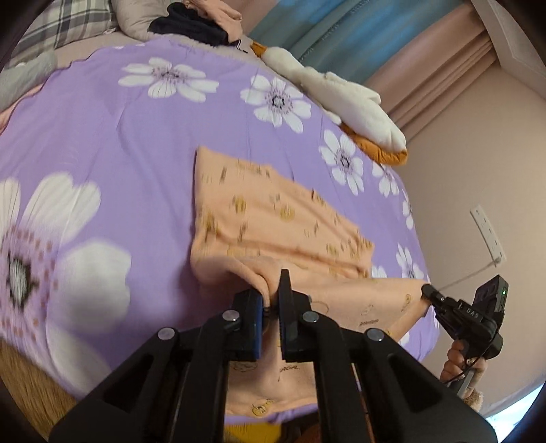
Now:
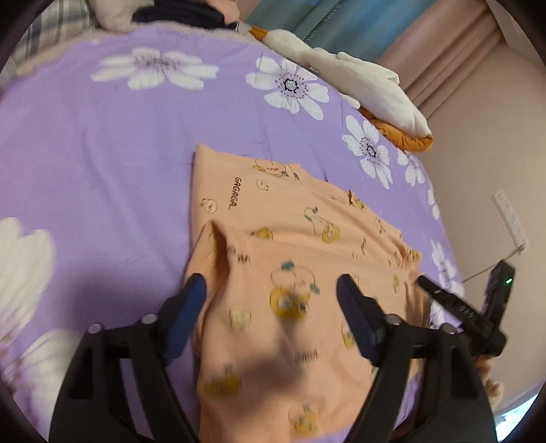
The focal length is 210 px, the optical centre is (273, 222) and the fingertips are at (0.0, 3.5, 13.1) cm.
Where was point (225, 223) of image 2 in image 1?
[214, 196]
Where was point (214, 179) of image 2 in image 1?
[209, 169]
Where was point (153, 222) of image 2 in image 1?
[170, 192]
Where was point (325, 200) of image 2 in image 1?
[287, 192]
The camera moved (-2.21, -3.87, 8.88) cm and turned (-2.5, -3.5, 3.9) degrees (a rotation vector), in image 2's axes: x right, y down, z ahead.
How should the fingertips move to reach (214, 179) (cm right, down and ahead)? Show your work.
Match in image 1: (209, 169)
Lens distortion: too large to triangulate
Depth: about 16.7 cm
Right of the camera: about -4.9 cm
Down from the camera: about -3.6 cm
From the fingertips = (right, down, depth) - fingertips = (-4.9, -3.6, 16.7) - (0.0, 3.5, 13.1) = (-4.9, -7.1, 3.6) cm
Between the fingers? no
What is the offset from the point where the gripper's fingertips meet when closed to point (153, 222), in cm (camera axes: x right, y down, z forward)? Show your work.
Match in image 1: (170, 192)
Lens distortion: too large to triangulate
Depth: about 13.6 cm
Right of the camera: about -8.8 cm
Down from the camera: about 0.0 cm
From the fingertips = (right, down, depth) - fingertips = (-8.8, 0.0, 13.6) - (0.0, 3.5, 13.1) = (-8.8, -3.5, 0.5) cm
Between the fingers? no
